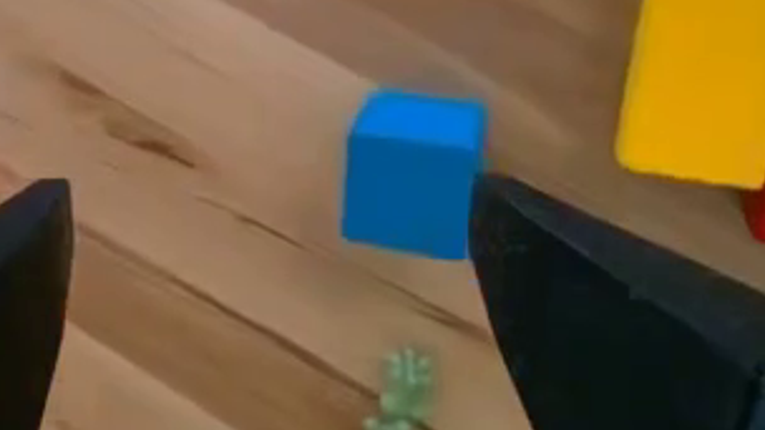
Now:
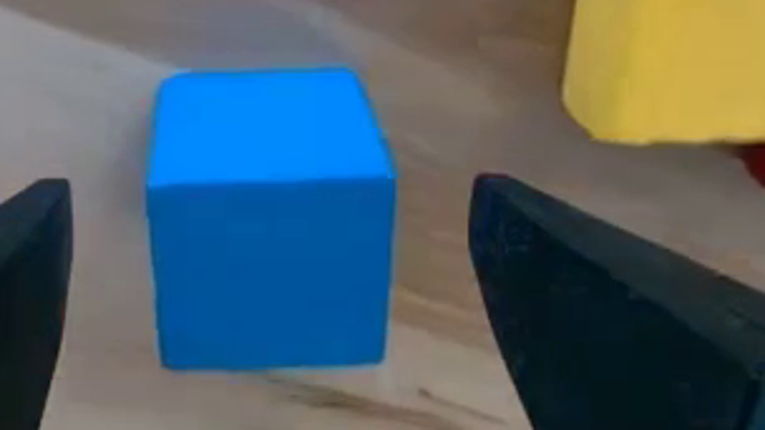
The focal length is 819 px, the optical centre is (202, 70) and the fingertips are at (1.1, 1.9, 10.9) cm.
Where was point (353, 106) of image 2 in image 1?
[473, 120]
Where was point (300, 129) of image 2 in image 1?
[437, 123]
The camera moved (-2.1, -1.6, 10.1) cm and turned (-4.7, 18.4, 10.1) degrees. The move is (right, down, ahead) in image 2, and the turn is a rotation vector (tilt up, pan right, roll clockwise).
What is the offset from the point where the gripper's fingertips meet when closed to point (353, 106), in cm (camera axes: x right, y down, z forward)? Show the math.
Match in image 1: (473, 120)
Lens distortion: small
Without the rotation = (473, 120) rotated by (4.7, -18.4, -10.1) degrees = (200, 28)
Shift in x = 200 - 353 = -153 px
Pixels from centre = 200 - 202 = -2 px
Depth = (focal length · move right - pixels from centre · move ahead) / shift = (819 · (-2.1) - (-2) · 10.1) / (-153) = (-1719.9 - (-20.2)) / (-153) = -1699.7 / (-153) = 11.1 cm
Right of the camera = (x - centre x) · depth / focal length = (353 - 202) · 11.1 / 819 = 2.0 cm
Down from the camera = (y - centre y) · depth / focal length = (106 - 70) · 11.1 / 819 = 0.5 cm
Offset = (right, down, depth) - fingertips = (2.0, 0.5, 11.1) - (1.1, 1.9, 10.9) = (0.9, -1.4, 0.2) cm
Would the fingertips close on that exact spot? maybe
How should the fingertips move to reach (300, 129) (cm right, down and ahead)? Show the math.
Match in image 1: (437, 123)
Lens distortion: small
Without the rotation = (437, 123) rotated by (4.7, -18.4, -10.1) degrees = (168, 37)
Shift in x = 168 - 300 = -132 px
Pixels from centre = 168 - 202 = -34 px
Depth = (focal length · move right - pixels from centre · move ahead) / shift = (819 · (-2.1) - (-34) · 10.1) / (-132) = (-1719.9 - (-343.4)) / (-132) = -1376.5 / (-132) = 10.4 cm
Right of the camera = (x - centre x) · depth / focal length = (300 - 202) · 10.4 / 819 = 1.2 cm
Down from the camera = (y - centre y) · depth / focal length = (129 - 70) · 10.4 / 819 = 0.7 cm
Offset = (right, down, depth) - fingertips = (1.2, 0.7, 10.4) - (1.1, 1.9, 10.9) = (0.1, -1.2, -0.5) cm
Would the fingertips close on that exact spot? maybe
